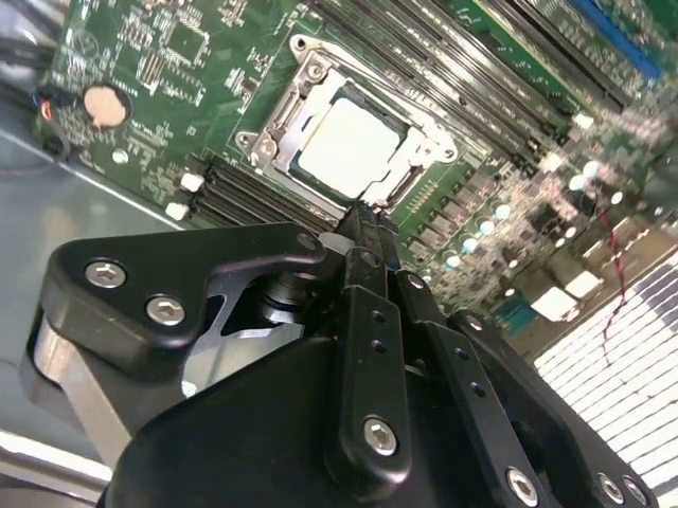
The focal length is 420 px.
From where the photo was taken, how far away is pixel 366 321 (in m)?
0.087

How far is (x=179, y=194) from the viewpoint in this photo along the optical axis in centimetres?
22.0

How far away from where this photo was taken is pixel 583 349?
0.757 ft

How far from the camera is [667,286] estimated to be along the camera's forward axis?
208 mm

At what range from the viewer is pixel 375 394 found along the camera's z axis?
70mm

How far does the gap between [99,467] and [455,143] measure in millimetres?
205

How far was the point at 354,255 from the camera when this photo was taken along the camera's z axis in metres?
0.119

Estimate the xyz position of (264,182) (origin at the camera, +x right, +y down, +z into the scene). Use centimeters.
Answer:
(-4.1, -3.9, 23.5)

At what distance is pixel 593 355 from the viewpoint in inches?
8.82

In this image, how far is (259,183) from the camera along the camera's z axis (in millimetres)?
233

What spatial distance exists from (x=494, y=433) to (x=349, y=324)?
33 mm

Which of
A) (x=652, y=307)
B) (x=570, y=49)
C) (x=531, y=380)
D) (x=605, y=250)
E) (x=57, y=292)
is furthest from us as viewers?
(x=605, y=250)

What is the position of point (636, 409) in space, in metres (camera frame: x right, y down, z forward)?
(0.139, 0.073, 0.193)

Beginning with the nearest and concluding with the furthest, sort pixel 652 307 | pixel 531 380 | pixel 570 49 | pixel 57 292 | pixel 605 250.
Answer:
1. pixel 57 292
2. pixel 531 380
3. pixel 570 49
4. pixel 652 307
5. pixel 605 250

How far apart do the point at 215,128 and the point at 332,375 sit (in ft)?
0.586

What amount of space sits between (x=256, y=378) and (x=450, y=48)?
183mm

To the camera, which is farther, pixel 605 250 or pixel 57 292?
pixel 605 250

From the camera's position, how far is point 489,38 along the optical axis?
19.2 centimetres

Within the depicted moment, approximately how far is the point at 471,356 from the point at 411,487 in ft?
0.124

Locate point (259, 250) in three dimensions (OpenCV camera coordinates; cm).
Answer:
(-1.8, 0.0, 9.7)

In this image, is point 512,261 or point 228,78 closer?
point 228,78
